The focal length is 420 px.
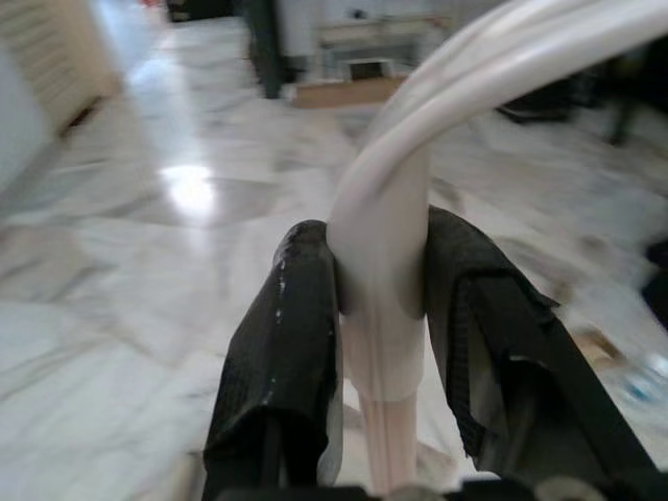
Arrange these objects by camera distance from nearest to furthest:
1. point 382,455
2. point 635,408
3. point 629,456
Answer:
point 629,456, point 382,455, point 635,408

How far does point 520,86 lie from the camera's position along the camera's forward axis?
0.07m

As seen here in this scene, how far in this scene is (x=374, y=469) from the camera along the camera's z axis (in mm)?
134

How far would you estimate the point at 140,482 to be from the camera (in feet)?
2.59

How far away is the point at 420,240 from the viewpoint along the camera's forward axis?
0.264 ft

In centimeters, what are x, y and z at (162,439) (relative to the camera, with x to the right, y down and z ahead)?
(-33.8, 38.2, 83.2)

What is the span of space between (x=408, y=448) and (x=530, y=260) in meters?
1.07

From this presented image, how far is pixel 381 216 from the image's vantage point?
0.07m

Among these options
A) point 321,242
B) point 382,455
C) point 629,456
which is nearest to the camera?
point 629,456

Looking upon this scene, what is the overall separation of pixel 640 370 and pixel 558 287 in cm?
22.7

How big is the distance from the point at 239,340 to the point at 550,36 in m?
0.07

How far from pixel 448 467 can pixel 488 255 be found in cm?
78.1

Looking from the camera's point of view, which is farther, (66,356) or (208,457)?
(66,356)

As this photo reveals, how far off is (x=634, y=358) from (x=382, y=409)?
0.97 metres

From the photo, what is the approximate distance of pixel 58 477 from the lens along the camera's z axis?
0.81 m

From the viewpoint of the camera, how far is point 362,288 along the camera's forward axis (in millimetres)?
84

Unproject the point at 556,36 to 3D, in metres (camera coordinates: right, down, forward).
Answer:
(0.036, -0.034, 0.069)

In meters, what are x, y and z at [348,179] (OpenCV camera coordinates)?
(0.002, -0.012, 0.074)

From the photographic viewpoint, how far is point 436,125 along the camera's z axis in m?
0.06

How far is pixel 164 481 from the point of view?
78.7cm

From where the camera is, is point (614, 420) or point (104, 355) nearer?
point (614, 420)

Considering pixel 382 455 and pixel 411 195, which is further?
pixel 382 455
